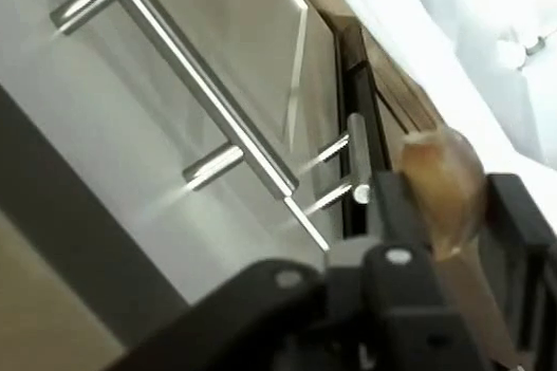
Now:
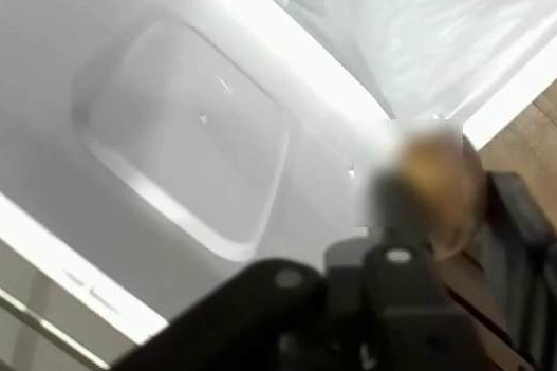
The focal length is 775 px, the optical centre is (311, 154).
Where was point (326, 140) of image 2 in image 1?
[478, 5]
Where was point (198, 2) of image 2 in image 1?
out of view
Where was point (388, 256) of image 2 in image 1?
on the gripper
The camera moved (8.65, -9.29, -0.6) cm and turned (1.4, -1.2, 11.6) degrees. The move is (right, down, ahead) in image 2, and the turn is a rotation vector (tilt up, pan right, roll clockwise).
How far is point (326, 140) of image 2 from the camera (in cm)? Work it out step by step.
Match in image 1: (478, 5)
Lens distortion: small
Without the rotation = (478, 5) rotated by (-1.4, 1.2, -11.6) degrees = (463, -8)
Shift in y = -8 - 140 = -148 px
Pixels from centre = -8 - 154 = -162 px
Depth = (focal length * move down - pixels from centre * move ahead) / shift = (775 * (-9.29) - (-162) * (-0.6)) / (-148) = (-7199.75 - 97.2) / (-148) = -7296.95 / (-148) = 49.3 cm
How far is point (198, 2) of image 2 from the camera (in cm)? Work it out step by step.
Match in image 1: out of view, so can't triangulate
Depth by eye ≈ 49.7 cm
